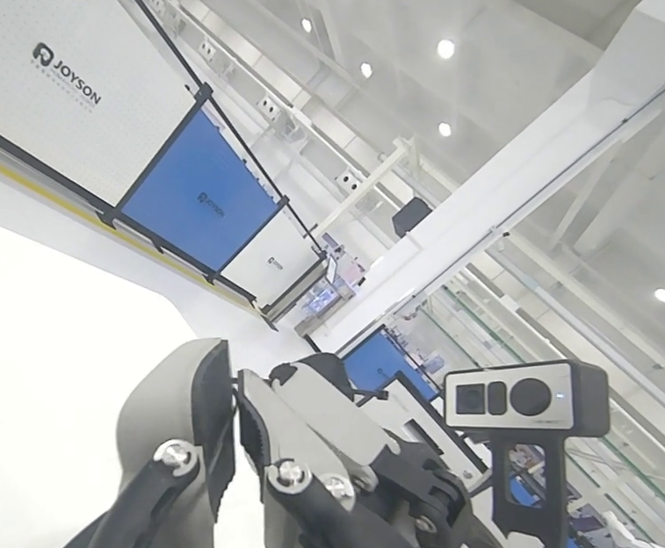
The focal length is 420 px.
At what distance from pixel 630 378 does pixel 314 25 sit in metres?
5.239

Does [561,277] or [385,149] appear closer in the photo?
[561,277]

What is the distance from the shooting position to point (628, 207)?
13.278 ft

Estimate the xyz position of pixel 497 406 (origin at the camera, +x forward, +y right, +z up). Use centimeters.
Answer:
(23.0, 8.7, -7.1)

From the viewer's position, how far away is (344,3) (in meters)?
4.953

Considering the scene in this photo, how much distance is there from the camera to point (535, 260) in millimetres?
4910

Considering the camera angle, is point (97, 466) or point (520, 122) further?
point (520, 122)

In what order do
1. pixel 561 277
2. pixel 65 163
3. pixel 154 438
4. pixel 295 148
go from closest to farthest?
pixel 154 438 → pixel 65 163 → pixel 561 277 → pixel 295 148

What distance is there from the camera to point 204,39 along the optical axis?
5616mm

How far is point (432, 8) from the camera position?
4.217 m

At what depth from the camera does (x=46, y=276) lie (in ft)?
1.415

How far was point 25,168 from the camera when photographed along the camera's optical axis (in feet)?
6.968

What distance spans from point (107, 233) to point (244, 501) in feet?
8.177

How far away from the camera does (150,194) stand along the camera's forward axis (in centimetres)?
261.4

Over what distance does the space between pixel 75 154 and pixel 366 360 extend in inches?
123.19

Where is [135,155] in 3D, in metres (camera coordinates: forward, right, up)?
(2.377, -1.150, 0.708)

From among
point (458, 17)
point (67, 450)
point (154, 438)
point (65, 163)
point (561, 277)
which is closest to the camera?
point (154, 438)

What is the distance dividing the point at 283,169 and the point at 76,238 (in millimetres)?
3553

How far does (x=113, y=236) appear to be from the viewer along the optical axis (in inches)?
99.25

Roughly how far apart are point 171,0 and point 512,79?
4.150m

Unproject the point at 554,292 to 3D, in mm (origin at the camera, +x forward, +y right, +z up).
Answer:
(5038, 2311, -251)

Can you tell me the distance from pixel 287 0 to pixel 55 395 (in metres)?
6.293

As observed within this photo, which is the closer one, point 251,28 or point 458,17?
point 458,17
